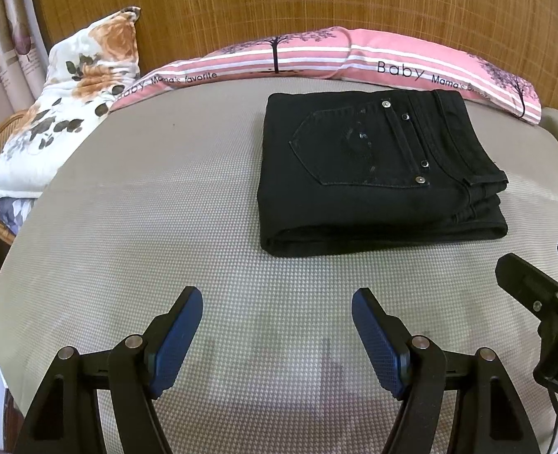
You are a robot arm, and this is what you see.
[request] Which of the pink striped pillow seen at <398, 63> and the back pocket seen at <353, 150> is at the front, depth-wise?
[reply] The back pocket.
[request] Estimate the real-world distance between the pants seen at <378, 175> and the point seen at <464, 138>. Roughly is fine.
[reply] About 12 centimetres.
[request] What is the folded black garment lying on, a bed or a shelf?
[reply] Bed
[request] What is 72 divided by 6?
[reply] 72 divided by 6 is 12.
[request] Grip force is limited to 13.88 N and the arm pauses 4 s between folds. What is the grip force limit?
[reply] 13.88 N
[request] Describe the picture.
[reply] A folded black garment with metal buttons lies on a grey textured surface near a pink printed fabric and a floral pillow, with black gripper fingers in the foreground.
